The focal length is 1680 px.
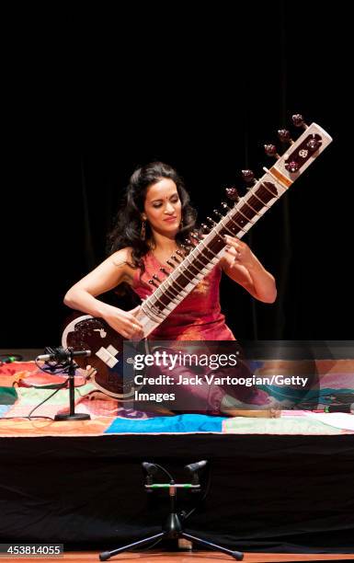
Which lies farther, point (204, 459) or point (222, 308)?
point (222, 308)

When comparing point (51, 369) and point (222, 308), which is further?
point (222, 308)

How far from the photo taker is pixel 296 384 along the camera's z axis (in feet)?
18.2

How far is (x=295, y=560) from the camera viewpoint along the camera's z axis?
4.94 m

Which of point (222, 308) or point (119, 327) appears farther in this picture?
point (222, 308)

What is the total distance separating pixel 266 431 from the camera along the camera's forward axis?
5145 millimetres

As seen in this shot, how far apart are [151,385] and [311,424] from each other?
0.57 metres

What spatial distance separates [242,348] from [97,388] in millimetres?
655

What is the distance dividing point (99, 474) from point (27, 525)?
0.91 feet

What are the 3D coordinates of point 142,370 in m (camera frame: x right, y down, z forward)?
(-0.11, 0.29, 5.55)

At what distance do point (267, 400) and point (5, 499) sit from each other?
933 mm

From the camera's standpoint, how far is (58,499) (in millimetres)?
5230

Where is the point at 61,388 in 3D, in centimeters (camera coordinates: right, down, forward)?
(-43, 40, 620)

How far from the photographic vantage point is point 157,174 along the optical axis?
616cm

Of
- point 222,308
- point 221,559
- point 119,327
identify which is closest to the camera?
point 221,559

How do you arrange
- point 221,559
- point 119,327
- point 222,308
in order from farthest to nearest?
point 222,308 → point 119,327 → point 221,559

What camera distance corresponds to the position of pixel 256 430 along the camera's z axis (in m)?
5.16

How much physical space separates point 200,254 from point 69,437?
888mm

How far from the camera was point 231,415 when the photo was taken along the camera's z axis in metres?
5.58

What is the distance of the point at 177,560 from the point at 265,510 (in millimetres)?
380

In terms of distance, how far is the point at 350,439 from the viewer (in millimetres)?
5070

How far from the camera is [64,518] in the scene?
520 centimetres

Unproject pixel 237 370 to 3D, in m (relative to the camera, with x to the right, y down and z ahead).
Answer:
(0.20, 0.29, 5.54)
